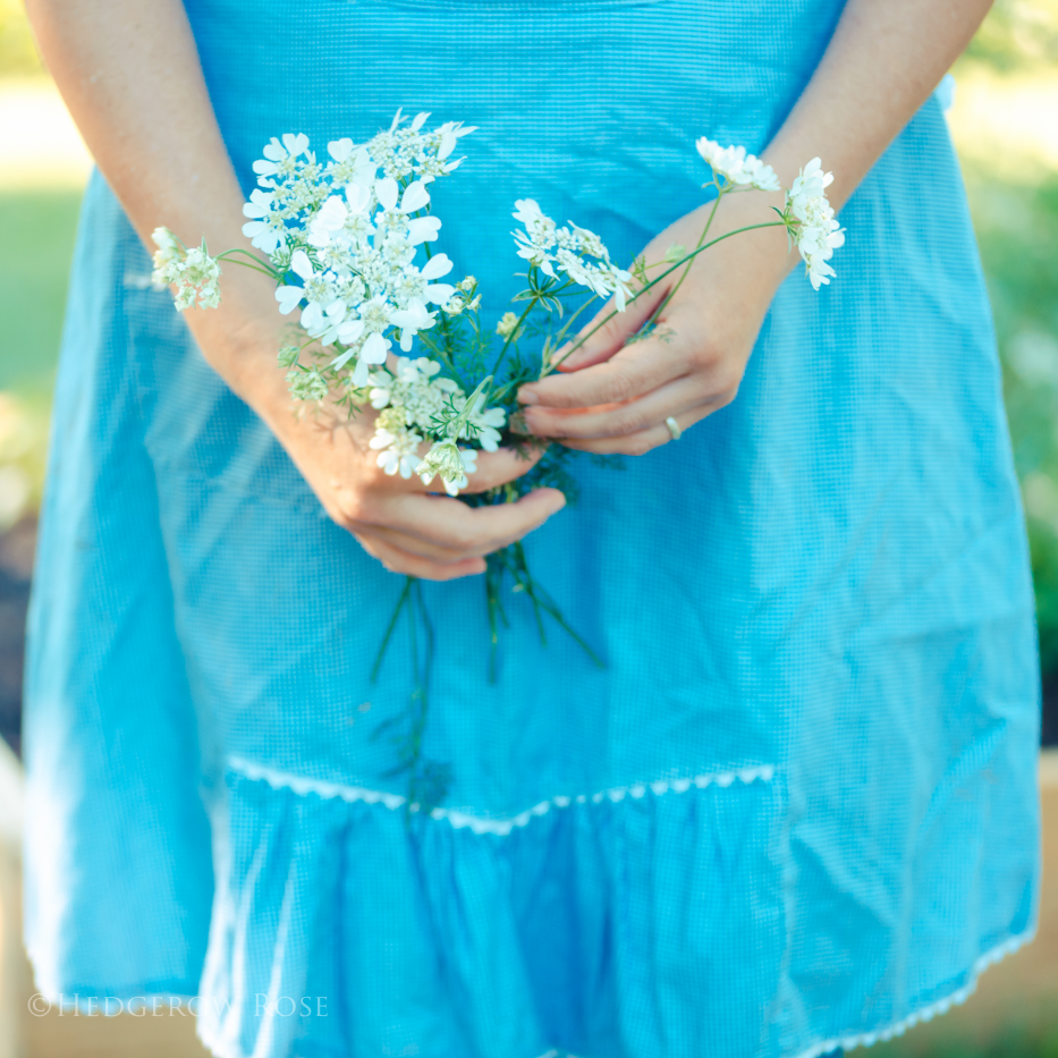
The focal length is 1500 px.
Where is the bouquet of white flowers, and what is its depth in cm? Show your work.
Pixel: (409, 298)
Edges: (177, 304), (829, 276)
Size in the image = √((829 - 177)² + (304 - 276)²) = 653 px
True size ≈ 27.5 cm
Distance = focal length × true size / size in the image = 1500 × 27.5 / 653 = 63.2 cm
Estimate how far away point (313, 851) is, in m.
0.787
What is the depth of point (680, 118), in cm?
73.8
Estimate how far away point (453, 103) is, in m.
0.733
